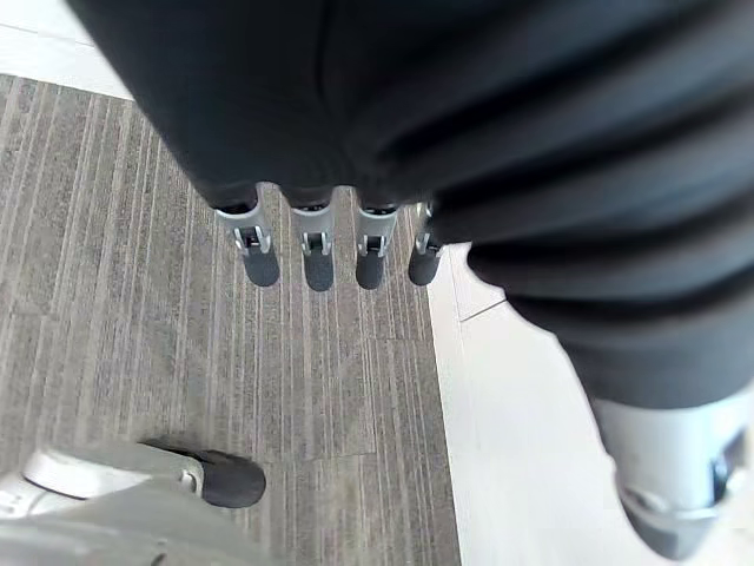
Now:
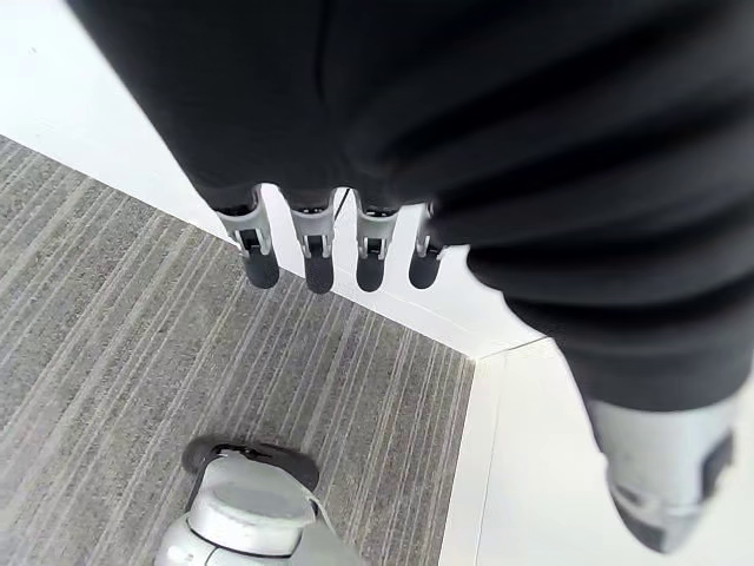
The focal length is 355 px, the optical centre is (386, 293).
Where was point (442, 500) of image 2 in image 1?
hidden
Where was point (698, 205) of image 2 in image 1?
on the gripper
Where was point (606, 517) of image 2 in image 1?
hidden
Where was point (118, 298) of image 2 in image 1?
[96, 171]
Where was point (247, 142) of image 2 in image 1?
on the gripper
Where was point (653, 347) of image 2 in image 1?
on the gripper
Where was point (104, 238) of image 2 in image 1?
[58, 125]
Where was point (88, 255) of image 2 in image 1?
[51, 140]
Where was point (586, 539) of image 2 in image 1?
hidden
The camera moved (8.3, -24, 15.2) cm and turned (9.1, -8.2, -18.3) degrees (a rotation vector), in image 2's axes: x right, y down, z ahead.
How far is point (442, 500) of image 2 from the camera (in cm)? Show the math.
Same point in image 1: hidden, so can't triangulate
Estimated depth ≈ 62.6 cm
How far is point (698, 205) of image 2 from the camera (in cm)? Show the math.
Same point in image 1: it moves with the camera, so can't triangulate
Estimated depth ≈ 5.4 cm
